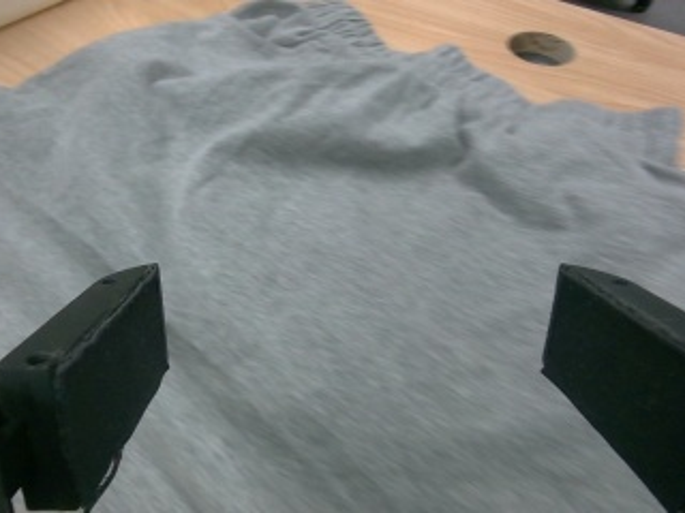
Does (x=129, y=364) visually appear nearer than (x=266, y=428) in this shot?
Yes

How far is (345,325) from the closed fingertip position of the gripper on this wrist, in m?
0.10

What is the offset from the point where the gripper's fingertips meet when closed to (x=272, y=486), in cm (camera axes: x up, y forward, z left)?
(-7.8, 5.6, 2.8)

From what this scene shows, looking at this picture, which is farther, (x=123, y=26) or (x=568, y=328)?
(x=123, y=26)

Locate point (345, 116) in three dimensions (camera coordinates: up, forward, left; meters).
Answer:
(0.076, 0.251, -0.001)

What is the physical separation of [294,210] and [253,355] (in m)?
0.08

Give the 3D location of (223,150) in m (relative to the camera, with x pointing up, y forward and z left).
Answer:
(0.059, 0.255, 0.066)

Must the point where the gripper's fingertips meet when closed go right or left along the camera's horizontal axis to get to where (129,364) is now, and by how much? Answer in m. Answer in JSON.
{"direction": "left", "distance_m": 0.039}

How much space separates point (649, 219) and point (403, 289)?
124 mm

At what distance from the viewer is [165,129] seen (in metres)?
0.27

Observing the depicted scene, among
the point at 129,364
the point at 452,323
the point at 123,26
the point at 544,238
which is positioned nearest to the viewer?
the point at 129,364

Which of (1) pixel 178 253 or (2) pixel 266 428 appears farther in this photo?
(1) pixel 178 253

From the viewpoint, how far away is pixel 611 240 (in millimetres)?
229

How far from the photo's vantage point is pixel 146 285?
3.42 inches

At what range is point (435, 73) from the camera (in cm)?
29.3

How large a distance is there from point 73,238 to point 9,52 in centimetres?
21.4

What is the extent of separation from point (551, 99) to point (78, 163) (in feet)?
0.99

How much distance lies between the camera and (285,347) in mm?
203

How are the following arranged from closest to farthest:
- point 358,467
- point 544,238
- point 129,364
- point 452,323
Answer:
point 129,364 < point 358,467 < point 452,323 < point 544,238

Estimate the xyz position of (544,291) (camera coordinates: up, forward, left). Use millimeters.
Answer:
(-16, 216, -92)

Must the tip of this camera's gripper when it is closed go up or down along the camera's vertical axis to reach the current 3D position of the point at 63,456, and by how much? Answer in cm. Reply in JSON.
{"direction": "down", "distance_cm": 2.1}

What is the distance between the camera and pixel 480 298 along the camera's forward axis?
21.8 cm

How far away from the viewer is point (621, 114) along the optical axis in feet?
0.92

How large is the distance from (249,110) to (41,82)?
0.478 feet

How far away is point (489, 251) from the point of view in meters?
0.23

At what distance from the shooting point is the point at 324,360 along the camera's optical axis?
0.20 meters

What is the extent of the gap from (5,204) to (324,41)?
220 mm
